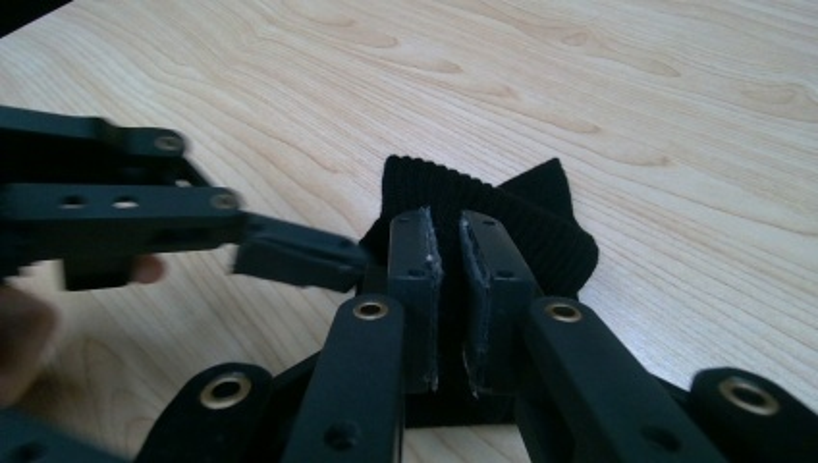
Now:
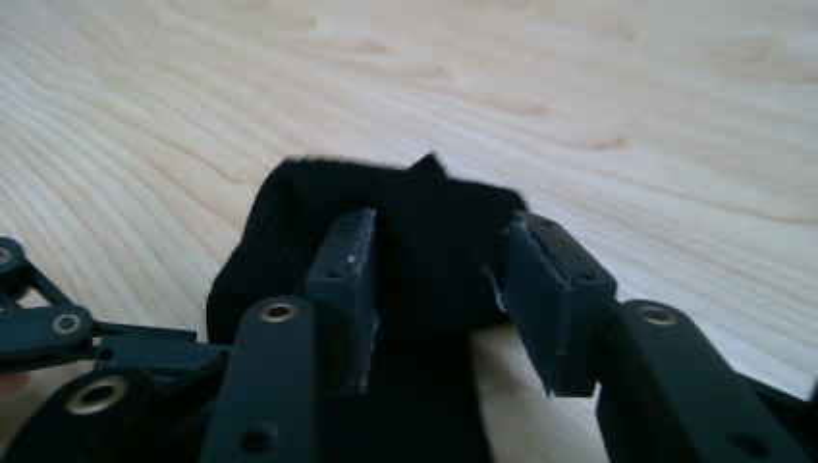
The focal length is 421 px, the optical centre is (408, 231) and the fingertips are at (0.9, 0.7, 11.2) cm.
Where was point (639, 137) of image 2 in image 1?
[682, 159]
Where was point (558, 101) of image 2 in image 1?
[612, 124]
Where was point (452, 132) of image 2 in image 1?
[521, 143]
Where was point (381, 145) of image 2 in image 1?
[459, 150]
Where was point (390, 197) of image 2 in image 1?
[479, 198]
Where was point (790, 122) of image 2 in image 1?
[810, 155]
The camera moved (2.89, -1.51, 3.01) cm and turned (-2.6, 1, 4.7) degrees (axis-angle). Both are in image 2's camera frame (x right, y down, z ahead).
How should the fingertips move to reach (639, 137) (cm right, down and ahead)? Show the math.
Match in image 1: (682, 159)
Lens distortion: small
Corrected for the turn = (682, 159) rotated by (2.6, -1, -4.7) degrees = (667, 118)
Shift in x = 667 - 639 = 28 px
Pixels from centre = 667 - 408 = 259 px
Depth = (focal length × move right - pixels from centre × move ahead) / shift = (421 × 2.89 - 259 × 3.01) / 28 = (1216.69 - 779.59) / 28 = 437.1 / 28 = 15.6 cm
Right of the camera = (x - centre x) × depth / focal length = (639 - 408) × 15.6 / 421 = 8.6 cm
Down from the camera = (y - centre y) × depth / focal length = (137 - 231) × 15.6 / 421 = -3.5 cm
Offset = (right, down, depth) - fingertips = (8.6, -3.5, 15.6) - (0.9, 0.7, 11.2) = (7.7, -4.2, 4.4) cm
Would closing now pinch that exact spot? no
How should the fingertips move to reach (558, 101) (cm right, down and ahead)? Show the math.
Match in image 1: (612, 124)
Lens distortion: small
Corrected for the turn = (612, 124) rotated by (2.6, -1, -4.7) degrees = (595, 88)
Shift in x = 595 - 558 = 37 px
Pixels from centre = 595 - 408 = 187 px
Depth = (focal length × move right - pixels from centre × move ahead) / shift = (421 × 2.89 - 187 × 3.01) / 37 = (1216.69 - 562.87) / 37 = 653.82 / 37 = 17.7 cm
Right of the camera = (x - centre x) × depth / focal length = (558 - 408) × 17.7 / 421 = 6.3 cm
Down from the camera = (y - centre y) × depth / focal length = (101 - 231) × 17.7 / 421 = -5.5 cm
Offset = (right, down, depth) - fingertips = (6.3, -5.5, 17.7) - (0.9, 0.7, 11.2) = (5.4, -6.2, 6.5) cm
Would closing now pinch that exact spot? no
